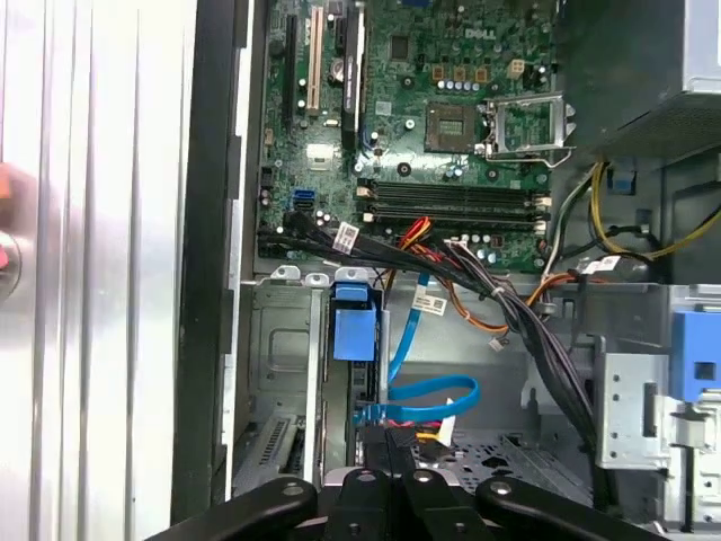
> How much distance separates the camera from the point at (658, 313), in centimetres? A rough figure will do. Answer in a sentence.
The z-distance from the camera to the point at (658, 313) is 24 centimetres.
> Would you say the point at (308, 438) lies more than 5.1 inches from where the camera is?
Yes.
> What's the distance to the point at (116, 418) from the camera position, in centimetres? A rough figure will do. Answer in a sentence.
The point at (116, 418) sits 38 centimetres from the camera.
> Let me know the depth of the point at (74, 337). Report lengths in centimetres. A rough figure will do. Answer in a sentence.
Looking through the camera, the point at (74, 337) is about 38 centimetres away.
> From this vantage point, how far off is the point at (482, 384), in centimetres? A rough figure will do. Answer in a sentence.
Looking through the camera, the point at (482, 384) is about 39 centimetres away.
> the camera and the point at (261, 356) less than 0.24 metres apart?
No.
